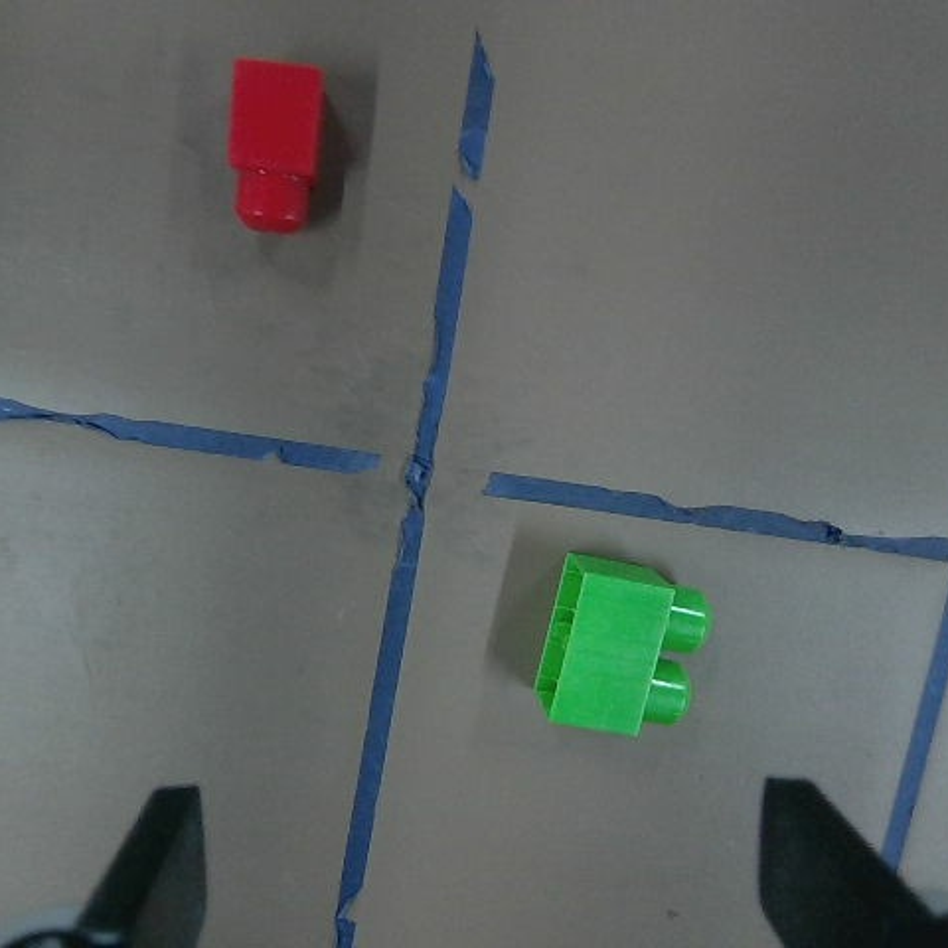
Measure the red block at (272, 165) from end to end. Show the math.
Physical span: about 5.7 cm
Edges: (268, 229), (280, 64)
Apparent span = sqrt((280 - 268)^2 + (229 - 64)^2) = 165 px
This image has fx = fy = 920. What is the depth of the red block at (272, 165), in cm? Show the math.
Distance from the camera = focal length * physical span / apparent span = 920 * 5.7 / 165 = 31.8 cm
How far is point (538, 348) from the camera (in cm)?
37.4
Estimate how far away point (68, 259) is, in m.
0.361
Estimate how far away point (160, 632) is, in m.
0.386
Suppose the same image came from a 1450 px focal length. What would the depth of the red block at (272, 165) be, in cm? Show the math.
Distance from the camera = focal length * physical span / apparent span = 1450 * 5.7 / 165 = 50.1 cm
